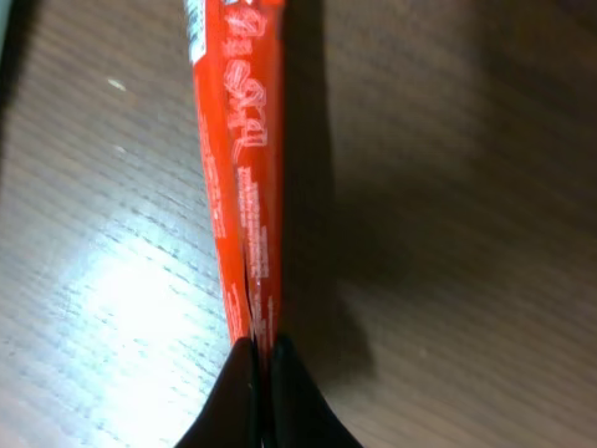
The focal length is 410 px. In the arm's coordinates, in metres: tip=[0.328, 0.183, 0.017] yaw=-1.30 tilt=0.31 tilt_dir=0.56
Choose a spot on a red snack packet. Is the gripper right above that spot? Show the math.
Red snack packet: at (234, 25)
Going straight down, the gripper lands at: (262, 325)
Offset right in the picture ≈ -0.006 m
Offset up in the picture ≈ 0.079 m
Picture right, in the arm's axes = (cos(yaw), sin(yaw)) = (cos(-1.30), sin(-1.30)) = (0.267, -0.964)
Picture up, in the arm's axes = (-sin(yaw), cos(yaw)) = (0.964, 0.267)
Move = offset right × picture right + offset up × picture up = -0.006 × (0.267, -0.964) + 0.079 × (0.964, 0.267) = (0.075, 0.027) m
Goal = tip + move = (0.328, 0.183) + (0.075, 0.027) = (0.403, 0.210) m
Distance to move = √(0.075² + 0.027²) = 0.080 m
Lined up (within 0.02 m)? 0.080 ≥ 0.02, so no
